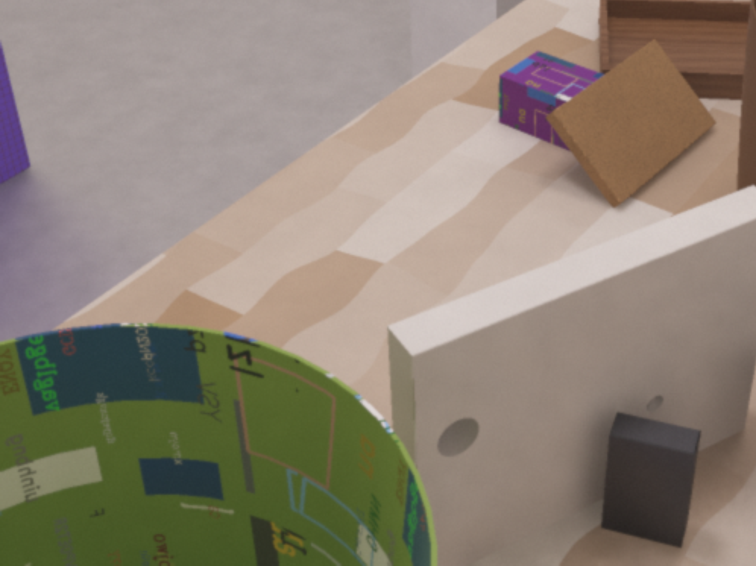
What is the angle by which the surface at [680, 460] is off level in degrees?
89 deg.
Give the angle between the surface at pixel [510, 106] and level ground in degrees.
90 deg.
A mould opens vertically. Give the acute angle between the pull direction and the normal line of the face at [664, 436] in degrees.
0 deg.
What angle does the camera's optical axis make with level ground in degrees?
39 deg.
